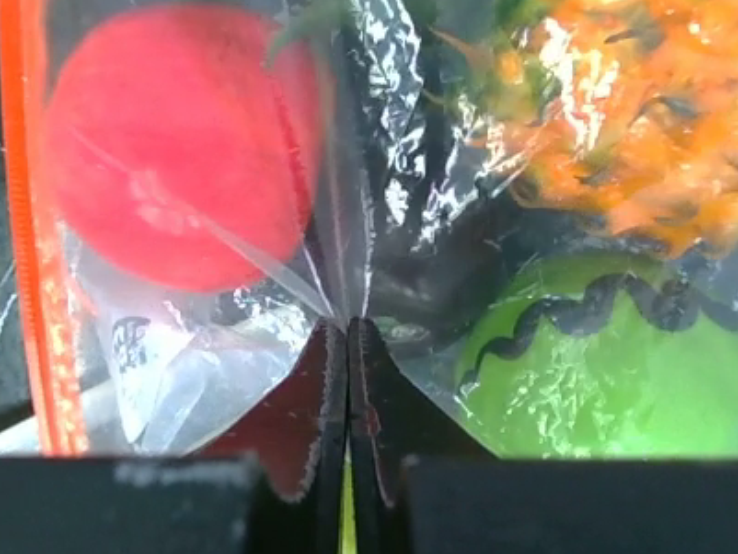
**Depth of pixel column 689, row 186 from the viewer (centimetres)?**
23

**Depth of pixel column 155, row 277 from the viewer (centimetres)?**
20

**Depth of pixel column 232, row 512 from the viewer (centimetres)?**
3

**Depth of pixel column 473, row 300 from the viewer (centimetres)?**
22

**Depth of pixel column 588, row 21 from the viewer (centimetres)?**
22

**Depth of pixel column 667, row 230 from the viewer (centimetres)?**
24

